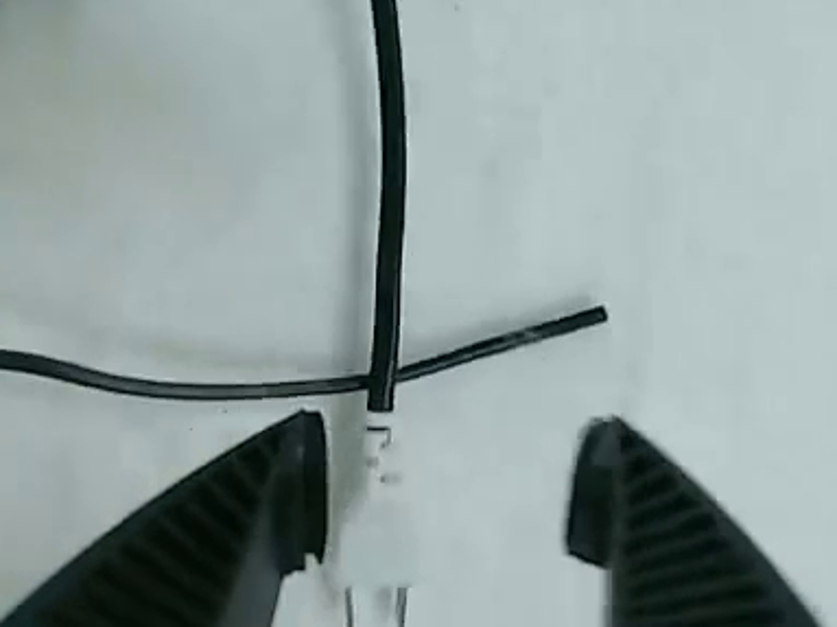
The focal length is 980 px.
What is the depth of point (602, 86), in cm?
20.3
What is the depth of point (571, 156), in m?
0.205
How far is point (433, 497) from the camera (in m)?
0.216
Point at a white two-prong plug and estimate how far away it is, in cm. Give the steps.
Location: (374, 560)
Endpoints: (375, 413), (375, 597)
Apparent span = 597 − 413 = 184 px
Physical span ≈ 4.2 cm
Distance from the camera = focal length × physical span ÷ apparent span = 980 × 4.2 ÷ 184 = 22.4 cm
